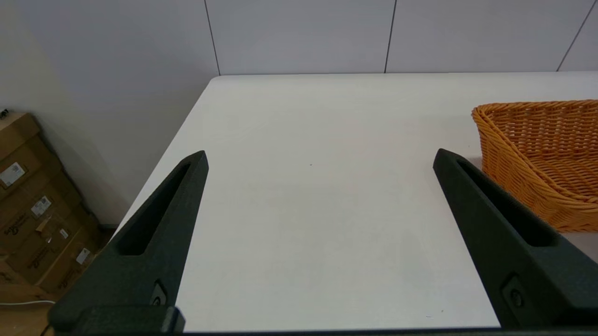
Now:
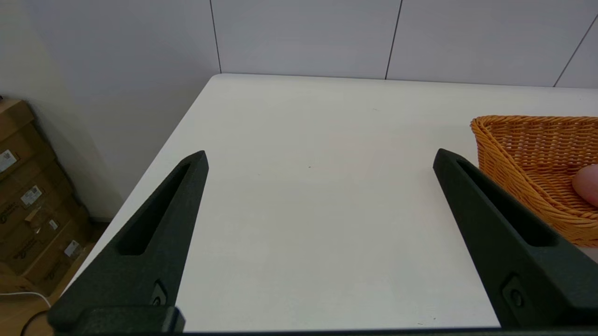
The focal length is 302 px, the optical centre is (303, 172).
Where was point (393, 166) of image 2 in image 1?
[395, 159]
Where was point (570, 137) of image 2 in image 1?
[574, 121]
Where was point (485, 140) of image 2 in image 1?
[487, 128]
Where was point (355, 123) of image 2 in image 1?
[355, 119]
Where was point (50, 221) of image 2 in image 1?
[61, 230]
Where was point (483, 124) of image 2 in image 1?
[484, 112]
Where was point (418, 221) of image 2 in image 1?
[422, 214]
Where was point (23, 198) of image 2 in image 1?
[33, 208]
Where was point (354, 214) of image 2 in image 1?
[357, 210]
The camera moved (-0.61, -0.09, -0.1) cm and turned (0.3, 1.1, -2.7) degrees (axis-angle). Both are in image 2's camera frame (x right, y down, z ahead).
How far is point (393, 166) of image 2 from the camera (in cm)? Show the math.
In image 1: (395, 159)
Lens distortion: small
Corrected for the turn = (395, 159) rotated by (-0.3, -1.1, 2.7) degrees = (389, 165)
Parallax in x = 389 - 393 = -4 px, too small to triangulate
Depth by eye: about 46.6 cm
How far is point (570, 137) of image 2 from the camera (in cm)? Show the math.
In image 1: (574, 121)
Lens distortion: small
Corrected for the turn = (574, 121) rotated by (-0.3, -1.1, 2.7) degrees = (566, 136)
Parallax in x = 566 - 570 = -4 px, too small to triangulate
Depth by eye: about 41.7 cm
